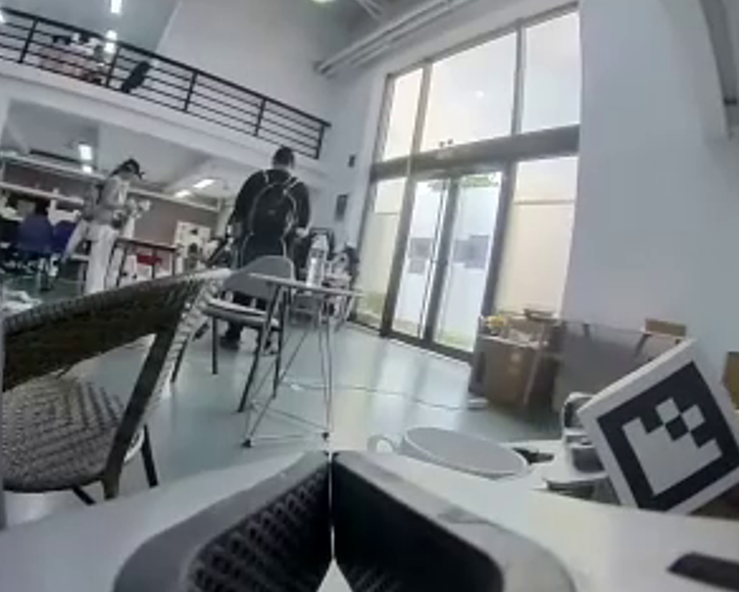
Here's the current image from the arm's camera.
depth at pixel 466,168: 4.7 meters
pixel 449,155 z-depth: 4.9 meters
which farther pixel 385,170 vs pixel 540,208: pixel 385,170
viewer distance to pixel 137,125: 4.5 meters
